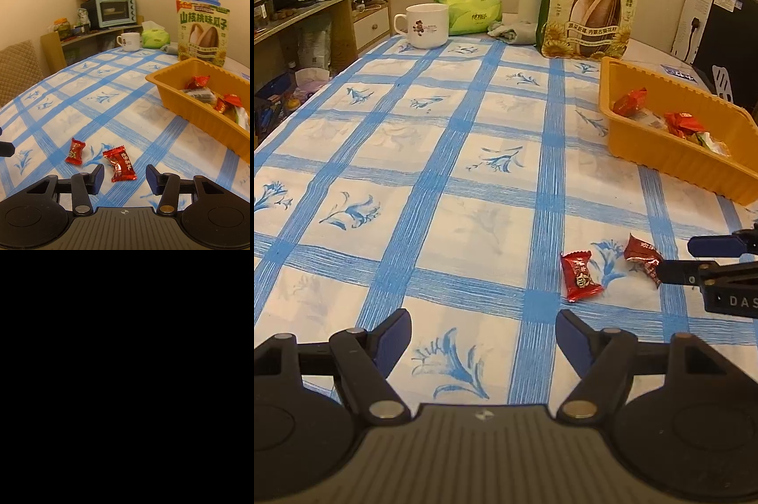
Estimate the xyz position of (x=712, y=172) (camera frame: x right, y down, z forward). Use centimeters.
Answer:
(25.0, -9.1, 33.1)

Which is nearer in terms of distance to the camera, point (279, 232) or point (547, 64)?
point (279, 232)

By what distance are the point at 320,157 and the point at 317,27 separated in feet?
3.373

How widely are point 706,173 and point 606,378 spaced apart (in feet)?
1.198

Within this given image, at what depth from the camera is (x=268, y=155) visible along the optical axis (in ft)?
1.064

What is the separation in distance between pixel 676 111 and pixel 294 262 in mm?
554

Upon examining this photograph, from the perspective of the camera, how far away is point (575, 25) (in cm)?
50.0

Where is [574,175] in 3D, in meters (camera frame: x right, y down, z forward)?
(0.074, -0.081, 0.343)

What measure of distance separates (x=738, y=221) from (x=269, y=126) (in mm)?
1125

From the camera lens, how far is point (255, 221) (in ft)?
0.871

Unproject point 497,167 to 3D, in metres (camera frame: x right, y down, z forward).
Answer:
(-0.009, -0.089, 0.340)

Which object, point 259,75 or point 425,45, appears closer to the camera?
point 425,45

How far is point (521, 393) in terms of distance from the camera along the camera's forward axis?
0.210 m

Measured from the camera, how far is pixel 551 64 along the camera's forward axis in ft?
1.749

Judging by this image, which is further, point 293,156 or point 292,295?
point 293,156

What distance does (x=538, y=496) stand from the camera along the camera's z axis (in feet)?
0.134

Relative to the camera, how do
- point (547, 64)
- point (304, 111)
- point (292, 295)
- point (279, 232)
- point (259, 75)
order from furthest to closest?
1. point (259, 75)
2. point (547, 64)
3. point (304, 111)
4. point (279, 232)
5. point (292, 295)

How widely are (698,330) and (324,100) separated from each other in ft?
1.825

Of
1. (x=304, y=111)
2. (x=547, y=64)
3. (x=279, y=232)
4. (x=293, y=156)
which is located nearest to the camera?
(x=279, y=232)

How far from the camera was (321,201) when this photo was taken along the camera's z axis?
28.9 cm

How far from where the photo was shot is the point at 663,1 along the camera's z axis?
88.1 cm

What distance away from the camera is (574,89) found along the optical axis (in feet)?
1.556

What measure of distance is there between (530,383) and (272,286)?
223mm
